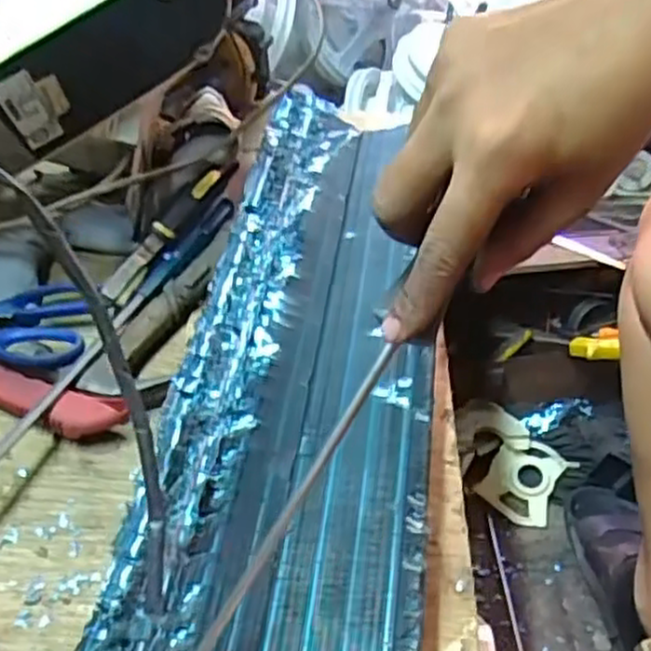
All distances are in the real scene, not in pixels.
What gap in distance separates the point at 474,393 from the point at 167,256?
1.427 feet

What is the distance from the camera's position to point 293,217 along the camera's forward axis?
618mm

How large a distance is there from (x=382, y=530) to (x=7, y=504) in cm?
22.9

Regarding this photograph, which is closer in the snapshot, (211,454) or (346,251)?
(211,454)

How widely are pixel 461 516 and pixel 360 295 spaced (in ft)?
0.611

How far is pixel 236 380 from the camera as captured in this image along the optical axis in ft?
1.588

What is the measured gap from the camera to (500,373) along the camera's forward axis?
2.839 ft

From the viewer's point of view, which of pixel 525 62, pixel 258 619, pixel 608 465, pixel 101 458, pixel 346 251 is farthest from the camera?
pixel 608 465

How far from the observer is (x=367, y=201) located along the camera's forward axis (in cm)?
68.1

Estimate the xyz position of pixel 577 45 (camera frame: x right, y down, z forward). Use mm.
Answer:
(88, -97, 260)

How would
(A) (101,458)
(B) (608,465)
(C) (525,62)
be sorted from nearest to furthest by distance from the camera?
(C) (525,62)
(A) (101,458)
(B) (608,465)

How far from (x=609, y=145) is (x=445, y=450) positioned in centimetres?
27.8

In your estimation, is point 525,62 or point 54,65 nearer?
point 525,62

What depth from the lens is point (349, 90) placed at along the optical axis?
96.8cm

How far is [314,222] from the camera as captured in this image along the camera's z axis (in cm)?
62.6

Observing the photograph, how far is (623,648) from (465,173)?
62.6cm

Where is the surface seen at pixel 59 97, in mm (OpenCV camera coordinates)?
(-173, -148, 532)

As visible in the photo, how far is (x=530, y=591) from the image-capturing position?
30.09 inches

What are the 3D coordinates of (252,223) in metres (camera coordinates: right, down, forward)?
(-0.054, -0.077, 0.597)

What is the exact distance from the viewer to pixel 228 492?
0.421 m

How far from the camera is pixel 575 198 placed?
275 millimetres

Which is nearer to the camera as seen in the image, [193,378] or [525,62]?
[525,62]

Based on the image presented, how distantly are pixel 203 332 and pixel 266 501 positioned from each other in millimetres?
127
